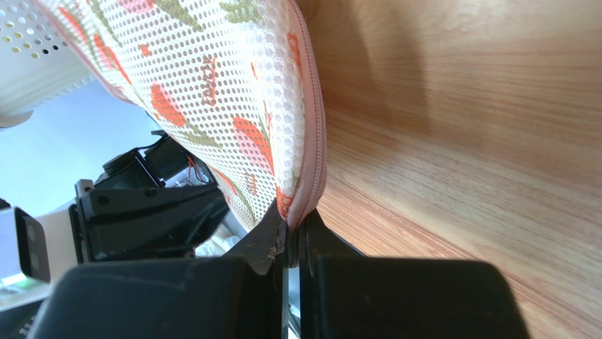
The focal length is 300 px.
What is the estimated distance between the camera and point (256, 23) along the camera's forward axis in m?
0.10

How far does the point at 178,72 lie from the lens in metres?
0.15

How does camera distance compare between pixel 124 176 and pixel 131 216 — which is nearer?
pixel 131 216

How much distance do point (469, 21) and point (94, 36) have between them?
0.21 m

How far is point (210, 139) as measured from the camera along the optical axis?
0.558ft

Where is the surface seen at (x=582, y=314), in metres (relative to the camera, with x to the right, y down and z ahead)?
(0.093, 0.048, 0.098)

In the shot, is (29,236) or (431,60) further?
(29,236)

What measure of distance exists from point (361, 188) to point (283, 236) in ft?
0.26

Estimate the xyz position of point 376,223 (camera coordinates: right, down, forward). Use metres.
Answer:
(0.045, 0.031, 0.172)

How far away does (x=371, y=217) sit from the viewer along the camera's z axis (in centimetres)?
17.3

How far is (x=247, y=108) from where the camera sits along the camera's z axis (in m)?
0.14

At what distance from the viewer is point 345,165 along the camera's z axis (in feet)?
0.53

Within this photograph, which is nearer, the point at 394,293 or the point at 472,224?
the point at 394,293

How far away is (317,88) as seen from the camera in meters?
0.11

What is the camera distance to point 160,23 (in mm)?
143

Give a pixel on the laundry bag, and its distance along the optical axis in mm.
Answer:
(233, 106), 143 mm

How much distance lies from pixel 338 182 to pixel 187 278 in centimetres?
15.1

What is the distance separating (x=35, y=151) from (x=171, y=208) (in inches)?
25.33
